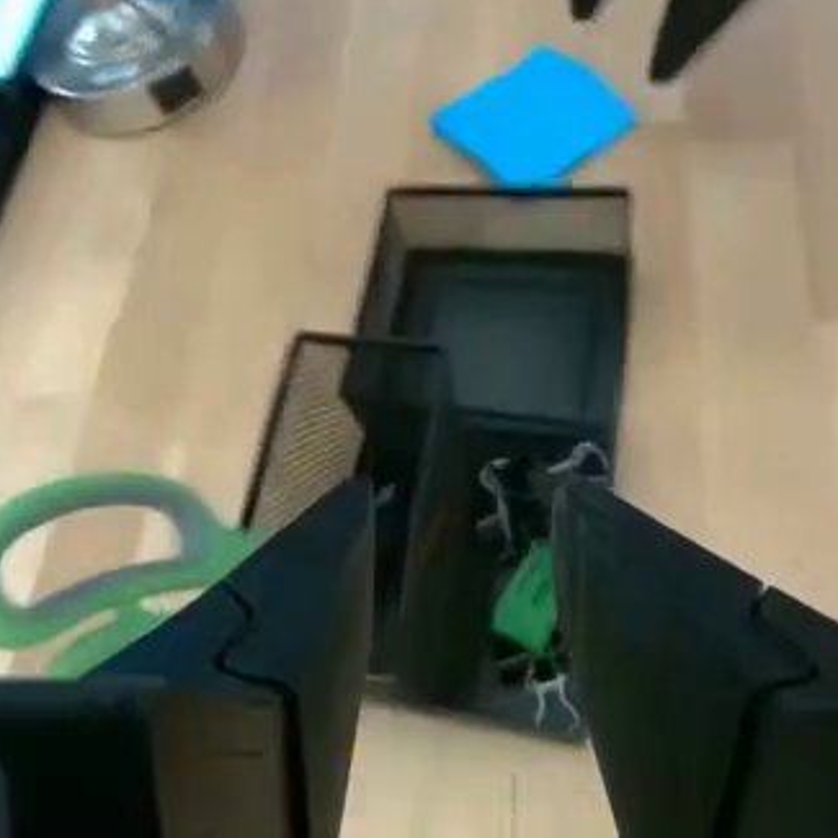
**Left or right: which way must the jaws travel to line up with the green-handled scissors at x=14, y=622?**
The side of the gripper that the green-handled scissors is on is the left.

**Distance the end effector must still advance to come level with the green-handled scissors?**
For the fingertips to be even with the green-handled scissors, the arm must advance 0.053 m.

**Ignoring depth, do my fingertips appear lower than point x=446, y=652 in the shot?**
No.

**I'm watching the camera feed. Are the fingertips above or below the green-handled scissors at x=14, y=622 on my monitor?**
In the photo, the fingertips are above the green-handled scissors at x=14, y=622.

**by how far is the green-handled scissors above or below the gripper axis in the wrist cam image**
The vertical component of the green-handled scissors's offset from the gripper axis, in the wrist image, is 0.053 m down.

